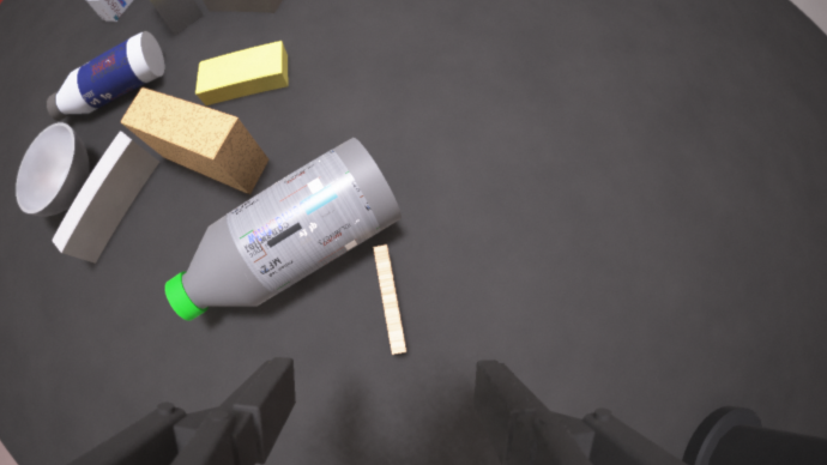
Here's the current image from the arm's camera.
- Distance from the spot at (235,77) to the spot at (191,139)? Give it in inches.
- 3.6 in
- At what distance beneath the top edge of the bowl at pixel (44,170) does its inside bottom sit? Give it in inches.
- 1.6 in
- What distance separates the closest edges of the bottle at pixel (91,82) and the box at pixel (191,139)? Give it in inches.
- 2.4 in
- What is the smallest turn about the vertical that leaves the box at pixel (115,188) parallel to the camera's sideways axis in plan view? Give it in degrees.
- 58°
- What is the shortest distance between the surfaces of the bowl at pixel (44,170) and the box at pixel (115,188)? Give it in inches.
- 0.9 in
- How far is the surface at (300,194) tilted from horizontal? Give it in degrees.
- 7°
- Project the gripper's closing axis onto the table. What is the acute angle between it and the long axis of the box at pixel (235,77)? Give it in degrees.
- 8°
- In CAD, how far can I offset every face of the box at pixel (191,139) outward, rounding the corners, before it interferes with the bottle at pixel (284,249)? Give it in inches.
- 0.9 in
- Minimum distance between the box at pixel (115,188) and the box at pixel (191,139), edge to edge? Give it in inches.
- 0.2 in
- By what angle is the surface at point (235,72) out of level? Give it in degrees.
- 0°
